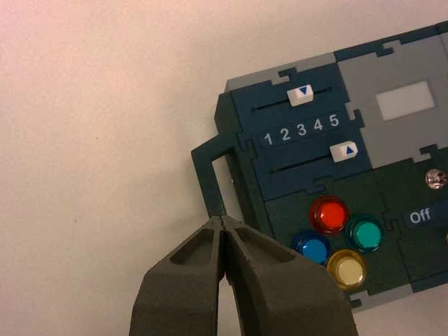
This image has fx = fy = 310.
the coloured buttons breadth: 0.03 m
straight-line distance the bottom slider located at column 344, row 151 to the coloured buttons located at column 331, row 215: 0.05 m
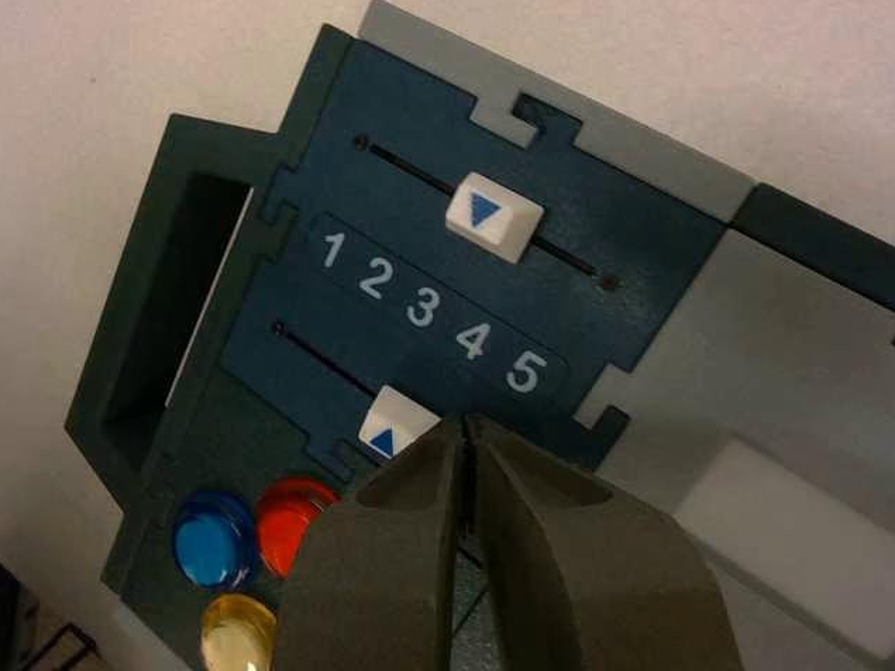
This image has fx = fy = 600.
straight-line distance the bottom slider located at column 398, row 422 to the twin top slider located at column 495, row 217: 0.06 m
